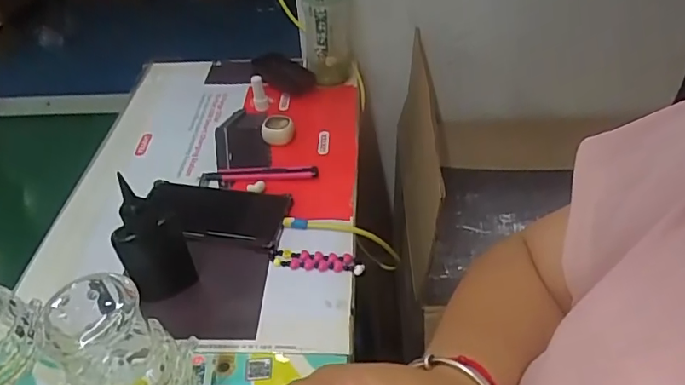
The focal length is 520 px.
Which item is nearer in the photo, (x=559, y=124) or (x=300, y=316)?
(x=300, y=316)

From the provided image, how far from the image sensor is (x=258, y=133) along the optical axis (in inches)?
26.90

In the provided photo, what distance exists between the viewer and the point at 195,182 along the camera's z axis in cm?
62.0

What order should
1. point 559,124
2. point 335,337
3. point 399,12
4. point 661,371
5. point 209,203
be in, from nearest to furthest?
point 661,371, point 335,337, point 209,203, point 399,12, point 559,124

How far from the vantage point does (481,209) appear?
81.2 centimetres

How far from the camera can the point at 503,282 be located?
1.156 feet

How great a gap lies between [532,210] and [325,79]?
0.376 m

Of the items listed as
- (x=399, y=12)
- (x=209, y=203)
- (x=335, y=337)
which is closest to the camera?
(x=335, y=337)

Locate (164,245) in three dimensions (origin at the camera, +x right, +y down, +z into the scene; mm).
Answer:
(-161, 48, 469)

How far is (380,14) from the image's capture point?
77.5 cm

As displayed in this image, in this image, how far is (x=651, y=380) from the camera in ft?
0.707

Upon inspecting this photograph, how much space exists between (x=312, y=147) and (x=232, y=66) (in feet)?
0.712

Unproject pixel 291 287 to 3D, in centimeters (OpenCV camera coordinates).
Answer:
(-4.9, 9.2, 50.4)

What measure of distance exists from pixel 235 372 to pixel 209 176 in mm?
261

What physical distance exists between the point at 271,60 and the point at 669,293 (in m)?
0.645

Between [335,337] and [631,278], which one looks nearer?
[631,278]

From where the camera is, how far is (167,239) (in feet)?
1.536

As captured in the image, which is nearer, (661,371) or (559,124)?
(661,371)

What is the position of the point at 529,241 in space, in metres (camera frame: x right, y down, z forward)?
(0.140, 0.037, 0.387)

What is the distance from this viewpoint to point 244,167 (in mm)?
633

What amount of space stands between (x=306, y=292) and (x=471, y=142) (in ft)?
1.693

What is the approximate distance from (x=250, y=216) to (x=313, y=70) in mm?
252

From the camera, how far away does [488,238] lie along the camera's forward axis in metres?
0.776
